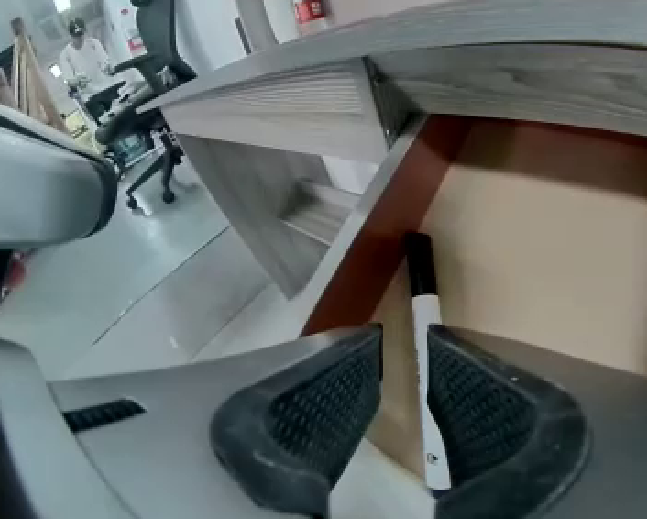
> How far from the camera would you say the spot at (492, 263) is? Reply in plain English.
Looks like 14.1cm.
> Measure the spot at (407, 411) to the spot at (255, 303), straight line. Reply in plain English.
My estimate is 99.1cm.
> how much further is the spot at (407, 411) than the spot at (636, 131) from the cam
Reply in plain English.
I'd say 9.3cm.
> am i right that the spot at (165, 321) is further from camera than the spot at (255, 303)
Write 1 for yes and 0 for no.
0
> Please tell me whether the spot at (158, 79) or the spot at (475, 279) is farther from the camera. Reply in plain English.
The spot at (158, 79) is farther.
